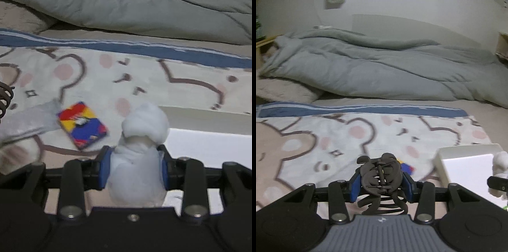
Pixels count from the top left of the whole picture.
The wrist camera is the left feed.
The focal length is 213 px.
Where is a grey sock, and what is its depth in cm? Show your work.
Pixel: (136, 173)
Edge pixels: (112, 153), (161, 155)
Size in pixels = sqrt((161 - 112)^2 + (155 - 153)^2) = 49 px
Actual size: about 2.9 cm
Depth = focal length * actual size / size in pixels = 213 * 2.9 / 49 = 12.6 cm
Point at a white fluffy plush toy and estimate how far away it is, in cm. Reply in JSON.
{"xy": [141, 148], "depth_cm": 12.3}
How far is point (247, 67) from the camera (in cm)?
50.4
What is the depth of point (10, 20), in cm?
58.9
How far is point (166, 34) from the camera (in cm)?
63.1
